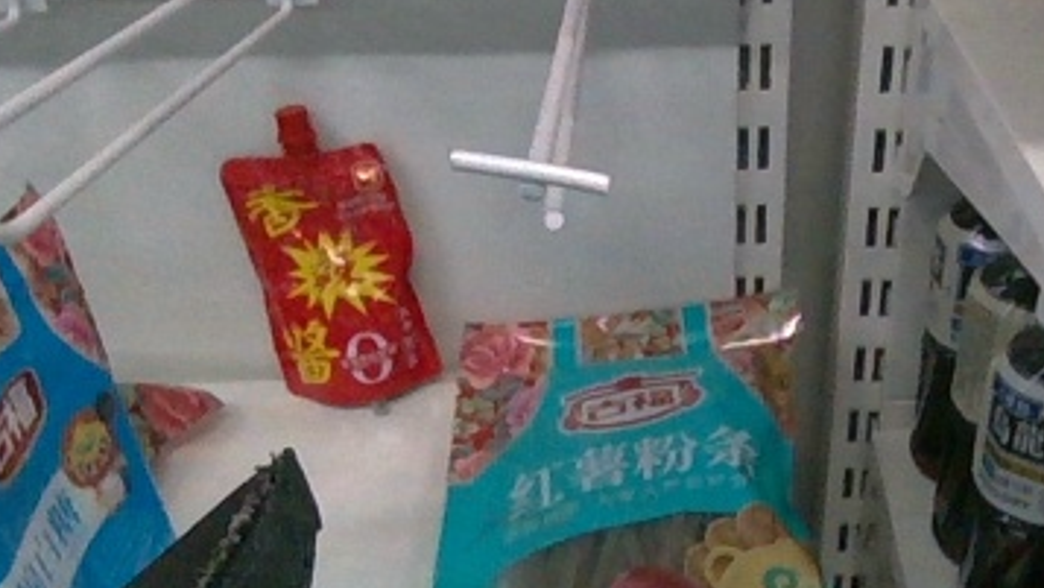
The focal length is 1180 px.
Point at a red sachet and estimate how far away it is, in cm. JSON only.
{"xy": [317, 212], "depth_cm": 64.9}
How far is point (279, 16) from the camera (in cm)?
54.8
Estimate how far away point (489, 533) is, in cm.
56.5
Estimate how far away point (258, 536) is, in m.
0.087
